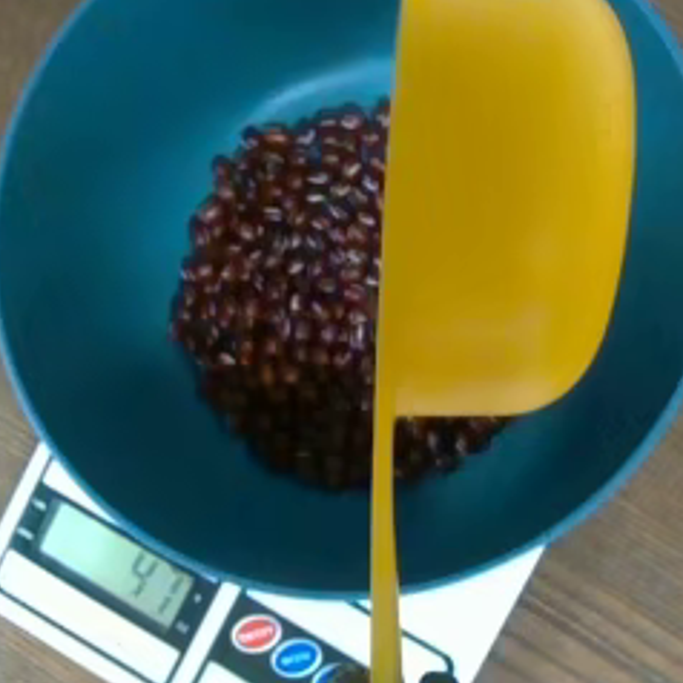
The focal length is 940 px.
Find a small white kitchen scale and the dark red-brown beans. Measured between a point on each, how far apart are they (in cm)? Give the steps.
Small white kitchen scale: pixel (133, 589), depth ≈ 29.2 cm
Dark red-brown beans: pixel (271, 291), depth ≈ 27.0 cm
Offset in the image plane ≈ 10.3 cm
Depth offset = 29.2 − 27.0 = 2.2 cm
Distance = √(offset in the image plane² + depth offset²) = √(10.3² + 2.2²) = 10.5 cm
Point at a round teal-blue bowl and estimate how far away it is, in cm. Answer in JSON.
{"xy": [70, 202], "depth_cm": 24.1}
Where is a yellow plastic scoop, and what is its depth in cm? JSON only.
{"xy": [497, 176], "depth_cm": 11.3}
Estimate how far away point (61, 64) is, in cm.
22.5
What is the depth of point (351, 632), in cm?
28.1
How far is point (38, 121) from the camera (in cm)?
22.6
